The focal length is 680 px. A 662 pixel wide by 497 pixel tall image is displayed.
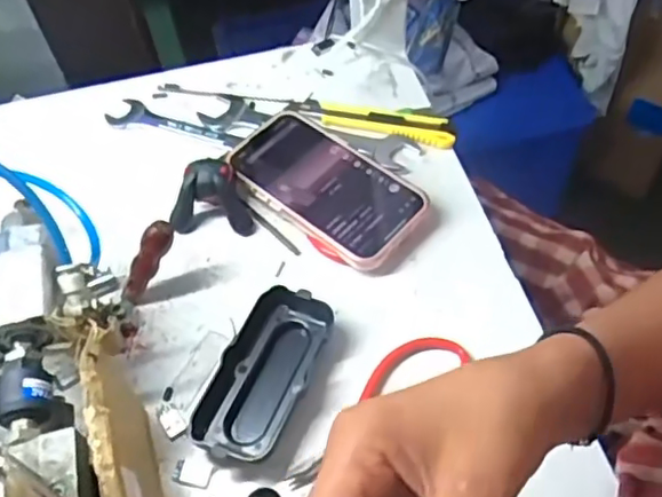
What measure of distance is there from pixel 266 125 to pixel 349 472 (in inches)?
14.47

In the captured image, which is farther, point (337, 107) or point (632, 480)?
point (337, 107)

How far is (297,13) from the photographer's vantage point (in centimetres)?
112.7

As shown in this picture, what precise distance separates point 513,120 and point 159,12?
55.4cm

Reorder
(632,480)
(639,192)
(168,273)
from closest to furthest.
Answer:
(632,480)
(168,273)
(639,192)

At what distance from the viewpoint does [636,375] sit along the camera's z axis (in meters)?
0.337

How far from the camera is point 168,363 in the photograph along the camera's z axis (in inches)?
17.63

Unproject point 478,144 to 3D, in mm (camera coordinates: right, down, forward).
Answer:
(227, -160, 1040)

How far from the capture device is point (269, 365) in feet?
1.440

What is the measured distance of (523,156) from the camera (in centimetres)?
108.4

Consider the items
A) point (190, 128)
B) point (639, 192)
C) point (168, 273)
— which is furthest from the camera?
point (639, 192)

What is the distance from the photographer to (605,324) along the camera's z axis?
34.8 centimetres

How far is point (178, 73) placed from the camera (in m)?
0.597

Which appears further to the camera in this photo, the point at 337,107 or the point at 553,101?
the point at 553,101

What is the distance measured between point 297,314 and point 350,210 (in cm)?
8.7

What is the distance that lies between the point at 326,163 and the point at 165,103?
0.165 metres

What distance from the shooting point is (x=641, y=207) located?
1253 millimetres

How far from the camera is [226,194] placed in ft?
1.593

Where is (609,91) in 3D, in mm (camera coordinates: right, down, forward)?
(448, -253, 1071)

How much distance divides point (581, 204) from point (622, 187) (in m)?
0.082

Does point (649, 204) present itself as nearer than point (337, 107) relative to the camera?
No

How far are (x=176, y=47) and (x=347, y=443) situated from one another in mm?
716

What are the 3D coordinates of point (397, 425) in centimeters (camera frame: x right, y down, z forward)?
(2.3, 6.1, 23.6)
